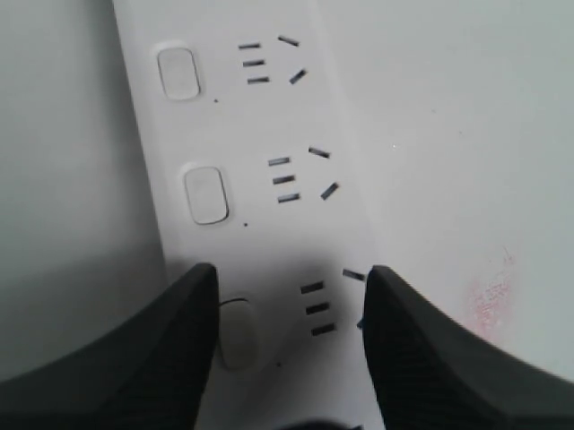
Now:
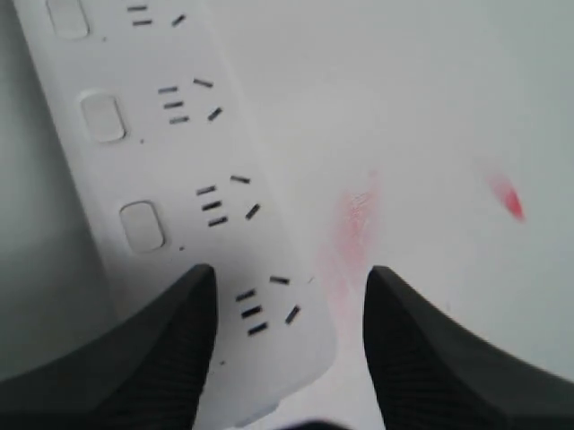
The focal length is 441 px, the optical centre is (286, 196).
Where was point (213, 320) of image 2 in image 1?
on the gripper
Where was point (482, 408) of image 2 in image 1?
on the gripper
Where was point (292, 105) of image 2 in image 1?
[412, 160]
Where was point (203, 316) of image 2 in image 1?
on the gripper
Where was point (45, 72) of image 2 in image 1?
[143, 128]
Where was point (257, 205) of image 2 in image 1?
moved
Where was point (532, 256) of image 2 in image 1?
out of view
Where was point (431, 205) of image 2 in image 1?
out of view
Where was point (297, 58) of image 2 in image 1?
[420, 104]
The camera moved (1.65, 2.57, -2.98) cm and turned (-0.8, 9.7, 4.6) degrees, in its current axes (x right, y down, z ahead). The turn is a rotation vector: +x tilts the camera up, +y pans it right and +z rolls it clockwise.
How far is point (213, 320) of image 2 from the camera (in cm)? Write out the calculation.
In image 1: it moves with the camera, so can't triangulate
Depth ≈ 11.6 cm
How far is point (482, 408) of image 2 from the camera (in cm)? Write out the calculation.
In image 1: it moves with the camera, so can't triangulate
Depth ≈ 5.5 cm
